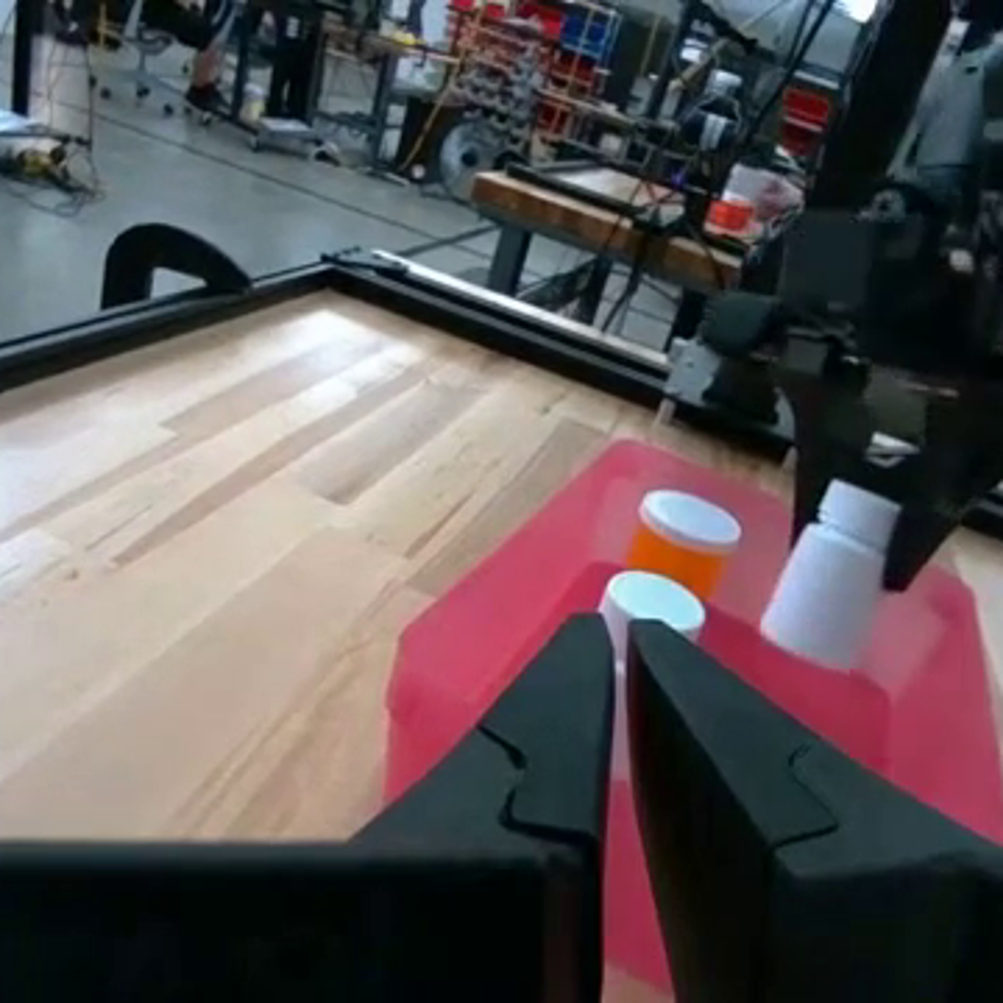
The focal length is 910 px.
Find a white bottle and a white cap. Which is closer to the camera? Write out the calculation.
White bottle: pixel (831, 580), depth ~ 35.0 cm
White cap: pixel (683, 516), depth ~ 39.6 cm
Compare the depths: 35.0 < 39.6
Closer: white bottle
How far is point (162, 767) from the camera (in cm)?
28.5
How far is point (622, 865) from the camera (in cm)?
25.1
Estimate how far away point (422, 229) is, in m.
3.835
